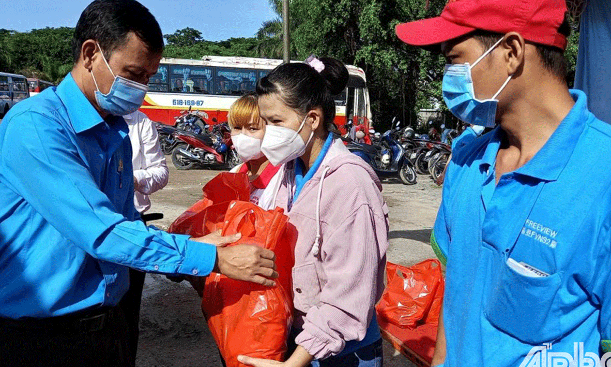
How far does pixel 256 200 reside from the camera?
226 centimetres

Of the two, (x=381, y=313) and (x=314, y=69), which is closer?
(x=314, y=69)

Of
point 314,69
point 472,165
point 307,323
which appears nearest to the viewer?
point 472,165

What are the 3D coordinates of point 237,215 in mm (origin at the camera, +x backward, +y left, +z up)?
(-1773, 221, -104)

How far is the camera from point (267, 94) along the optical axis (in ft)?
6.26

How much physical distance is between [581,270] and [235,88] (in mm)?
16150

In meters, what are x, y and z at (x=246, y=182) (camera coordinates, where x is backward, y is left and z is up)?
(-2.22, 0.24, 0.00)

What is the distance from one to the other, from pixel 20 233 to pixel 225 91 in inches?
602

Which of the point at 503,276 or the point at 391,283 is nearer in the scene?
the point at 503,276

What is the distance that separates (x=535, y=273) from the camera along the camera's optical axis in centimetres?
106

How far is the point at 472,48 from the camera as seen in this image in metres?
1.21

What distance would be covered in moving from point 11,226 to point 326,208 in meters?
0.93

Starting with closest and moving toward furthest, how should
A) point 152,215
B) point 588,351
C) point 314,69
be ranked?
point 588,351
point 314,69
point 152,215

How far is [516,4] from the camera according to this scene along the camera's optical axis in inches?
44.1

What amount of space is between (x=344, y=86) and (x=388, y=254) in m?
3.74

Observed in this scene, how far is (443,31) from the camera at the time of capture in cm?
124

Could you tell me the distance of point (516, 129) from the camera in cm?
122

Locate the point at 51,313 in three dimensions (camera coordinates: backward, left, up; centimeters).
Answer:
(-162, 75, -38)

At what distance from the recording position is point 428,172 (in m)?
12.8

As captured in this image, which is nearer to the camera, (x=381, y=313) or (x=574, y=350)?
(x=574, y=350)

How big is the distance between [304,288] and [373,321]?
27 cm

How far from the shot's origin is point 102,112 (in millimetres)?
1868

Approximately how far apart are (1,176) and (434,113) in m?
24.6
